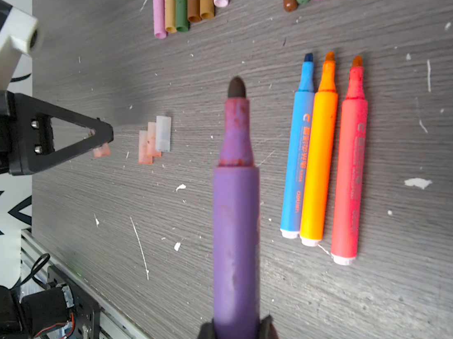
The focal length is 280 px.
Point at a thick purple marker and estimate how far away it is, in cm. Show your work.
Location: (235, 174)
Opposite edges: (213, 249), (259, 249)
Apparent span = 259 - 213 = 46 px
Real span ≈ 1.3 cm
Depth = focal length * real span / apparent span = 280 * 1.3 / 46 = 7.9 cm
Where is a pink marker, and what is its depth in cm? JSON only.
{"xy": [159, 11], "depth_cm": 29.5}
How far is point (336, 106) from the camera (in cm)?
18.2
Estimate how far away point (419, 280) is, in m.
0.161
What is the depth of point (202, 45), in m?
0.270
